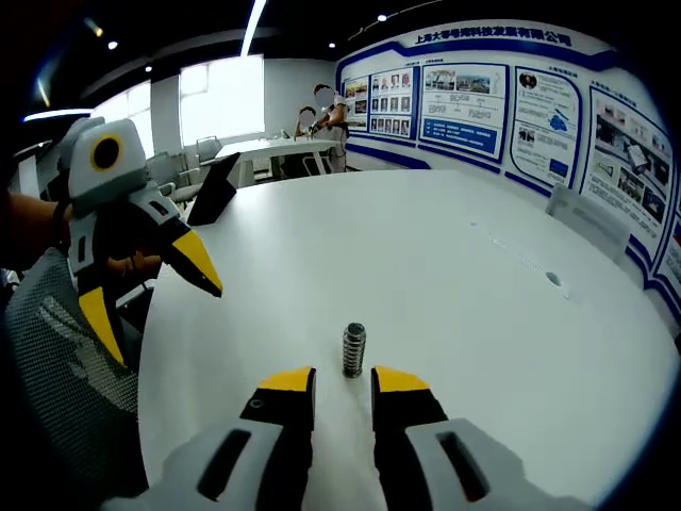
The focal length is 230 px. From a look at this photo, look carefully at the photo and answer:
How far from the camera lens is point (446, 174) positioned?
883 millimetres

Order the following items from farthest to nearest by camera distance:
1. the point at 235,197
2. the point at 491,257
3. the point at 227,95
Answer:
the point at 227,95 → the point at 235,197 → the point at 491,257

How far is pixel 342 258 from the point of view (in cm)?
30.7

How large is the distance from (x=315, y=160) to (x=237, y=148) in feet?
3.162

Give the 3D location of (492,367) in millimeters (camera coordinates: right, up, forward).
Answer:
(141, -101, 163)

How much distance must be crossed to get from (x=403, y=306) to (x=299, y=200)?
14.33 inches

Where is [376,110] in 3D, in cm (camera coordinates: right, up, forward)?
(50.3, 245.7, 298.6)

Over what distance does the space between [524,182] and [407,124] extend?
5.853 ft

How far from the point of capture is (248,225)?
1.285 feet

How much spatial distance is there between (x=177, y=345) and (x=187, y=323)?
0.104 feet

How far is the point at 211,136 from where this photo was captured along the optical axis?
10.450ft

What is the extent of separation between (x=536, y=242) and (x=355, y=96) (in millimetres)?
4167

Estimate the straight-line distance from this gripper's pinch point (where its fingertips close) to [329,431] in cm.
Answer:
6.1

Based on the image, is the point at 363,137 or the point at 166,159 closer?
the point at 166,159

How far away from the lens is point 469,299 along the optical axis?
0.795 feet

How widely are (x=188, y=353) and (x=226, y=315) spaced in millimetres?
61

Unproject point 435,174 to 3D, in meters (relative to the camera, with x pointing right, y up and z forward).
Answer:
(0.386, 0.377, 0.846)

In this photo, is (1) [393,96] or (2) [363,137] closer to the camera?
(1) [393,96]

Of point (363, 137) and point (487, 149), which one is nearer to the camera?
point (487, 149)

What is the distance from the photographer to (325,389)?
157 mm

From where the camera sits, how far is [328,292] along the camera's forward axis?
0.250 meters

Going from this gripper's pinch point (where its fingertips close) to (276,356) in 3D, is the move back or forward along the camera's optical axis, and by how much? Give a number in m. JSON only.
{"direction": "forward", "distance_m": 0.054}

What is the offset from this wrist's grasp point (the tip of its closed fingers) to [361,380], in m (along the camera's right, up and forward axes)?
(0.009, -0.034, 0.039)

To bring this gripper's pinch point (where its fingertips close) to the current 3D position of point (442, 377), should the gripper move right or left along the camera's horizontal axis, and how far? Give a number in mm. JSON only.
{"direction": "right", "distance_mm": 80}

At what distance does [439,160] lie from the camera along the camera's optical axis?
7.595ft

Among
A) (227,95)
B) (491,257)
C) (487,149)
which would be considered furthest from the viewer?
(227,95)

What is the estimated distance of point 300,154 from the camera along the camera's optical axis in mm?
2197
